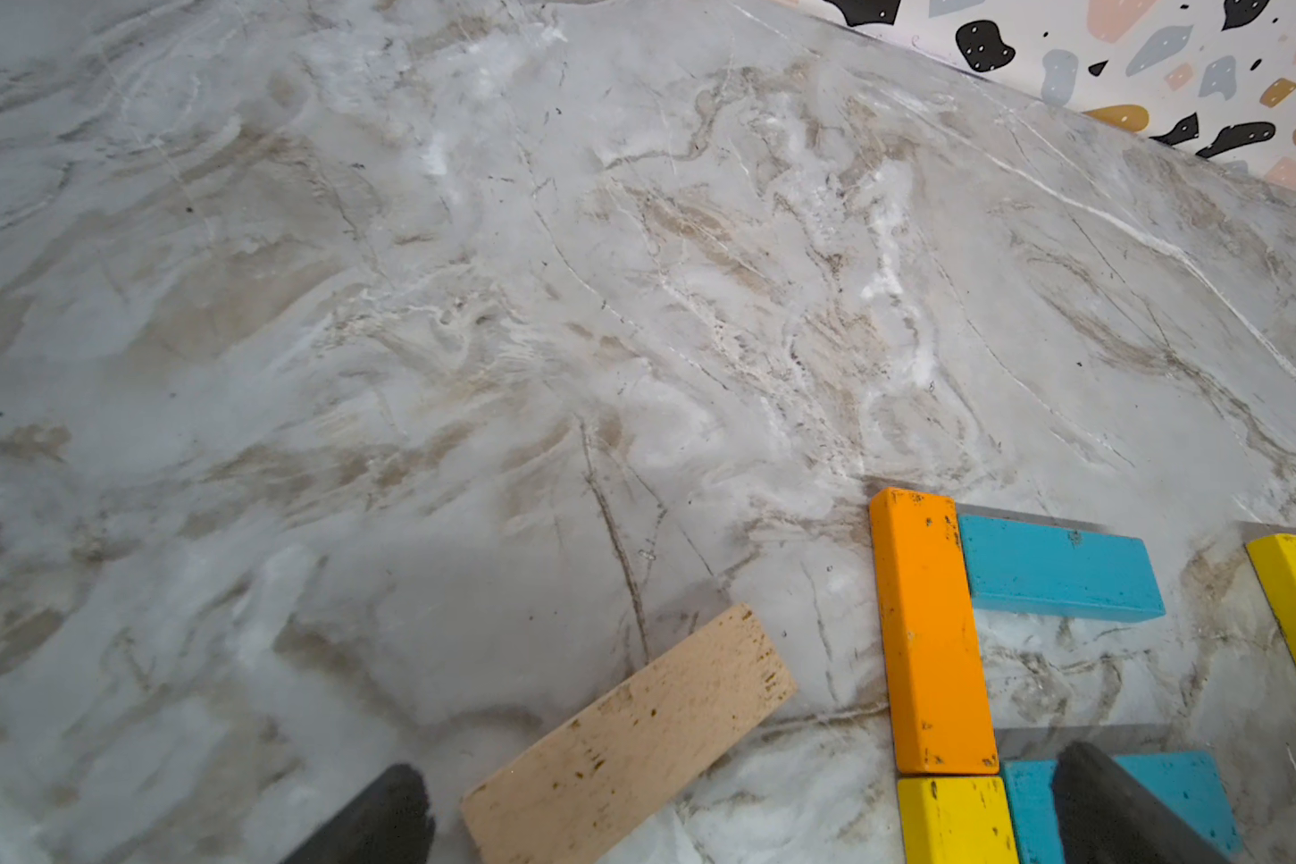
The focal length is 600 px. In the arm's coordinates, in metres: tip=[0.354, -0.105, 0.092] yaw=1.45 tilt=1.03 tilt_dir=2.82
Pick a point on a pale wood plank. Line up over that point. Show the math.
Pale wood plank: at (627, 759)
Where the gripper would land: (634, 802)
Gap right in the image ~ -0.002 m
Gap up in the image ~ 0.009 m
Image right, in the arm's axes = (cos(yaw), sin(yaw)) = (cos(1.45), sin(1.45)) = (0.121, 0.993)
Image up, in the arm's axes = (-sin(yaw), cos(yaw)) = (-0.993, 0.121)
Move = gap right * image right + gap up * image up = -0.002 * (0.121, 0.993) + 0.009 * (-0.993, 0.121) = (-0.009, -0.001) m
Target = tip + move = (0.354, -0.105) + (-0.009, -0.001) = (0.345, -0.106) m
Distance to move = sqrt((-0.009)**2 + (-0.001)**2) = 0.009 m
Lined up to begin with (within 0.02 m)? 0.009 < 0.02, so yes
